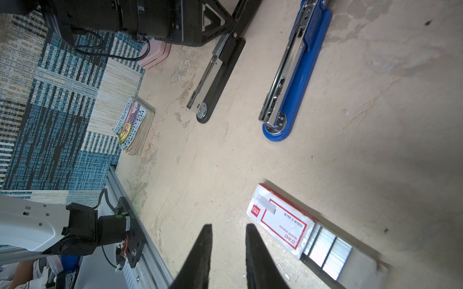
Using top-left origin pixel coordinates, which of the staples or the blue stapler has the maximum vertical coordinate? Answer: The staples.
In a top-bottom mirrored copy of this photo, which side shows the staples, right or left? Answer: Right.
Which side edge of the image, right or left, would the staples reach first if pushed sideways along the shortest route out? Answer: Right.
